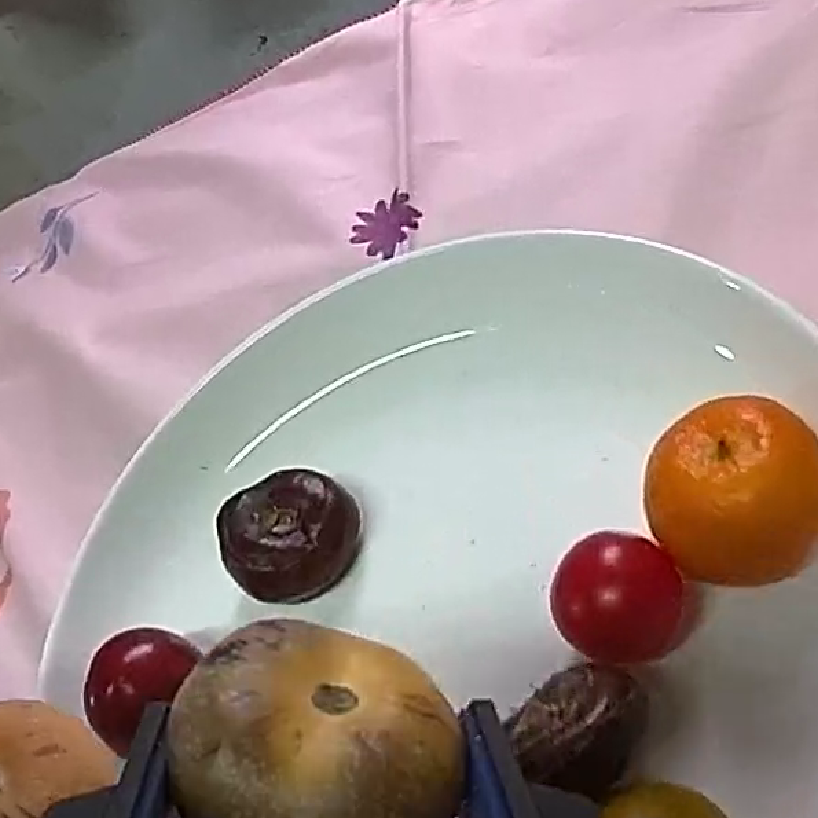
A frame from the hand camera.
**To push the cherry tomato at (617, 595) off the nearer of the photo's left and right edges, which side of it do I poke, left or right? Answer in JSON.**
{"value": "left"}

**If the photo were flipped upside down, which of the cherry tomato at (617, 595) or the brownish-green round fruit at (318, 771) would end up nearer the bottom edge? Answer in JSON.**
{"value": "the cherry tomato"}

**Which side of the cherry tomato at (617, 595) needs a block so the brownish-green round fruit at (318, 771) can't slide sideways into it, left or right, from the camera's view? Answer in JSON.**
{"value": "left"}

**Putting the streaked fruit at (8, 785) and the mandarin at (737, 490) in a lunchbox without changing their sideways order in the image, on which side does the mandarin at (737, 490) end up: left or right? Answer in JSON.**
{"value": "right"}

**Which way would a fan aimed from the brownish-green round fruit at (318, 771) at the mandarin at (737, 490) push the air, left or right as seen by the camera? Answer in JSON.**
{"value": "right"}

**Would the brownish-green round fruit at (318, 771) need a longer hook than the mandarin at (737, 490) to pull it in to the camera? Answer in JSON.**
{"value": "no"}

